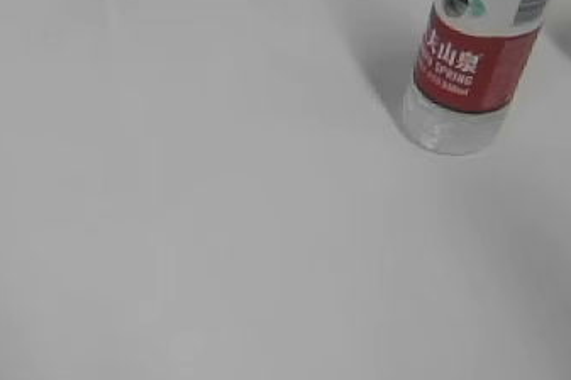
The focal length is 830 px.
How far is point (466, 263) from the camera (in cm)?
42.0
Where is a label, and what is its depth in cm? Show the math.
Pixel: (482, 34)
Opposite edges: (431, 12), (531, 49)
Span in pixels = sqrt((531 - 431)^2 + (49 - 12)^2) = 107 px
Actual span: about 5.3 cm
Distance = focal length * actual span / span in pixels = 830 * 5.3 / 107 = 41.1 cm
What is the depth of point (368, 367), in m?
0.38
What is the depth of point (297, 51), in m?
0.54
